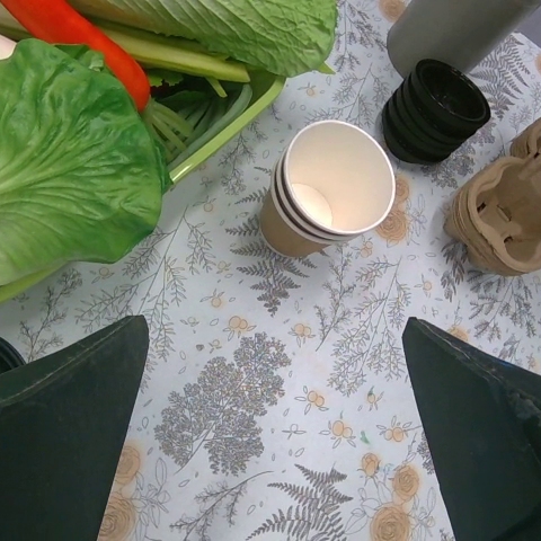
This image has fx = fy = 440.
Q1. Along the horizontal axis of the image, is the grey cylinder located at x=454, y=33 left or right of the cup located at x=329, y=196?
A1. right

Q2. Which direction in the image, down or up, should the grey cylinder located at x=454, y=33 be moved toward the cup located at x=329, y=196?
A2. down

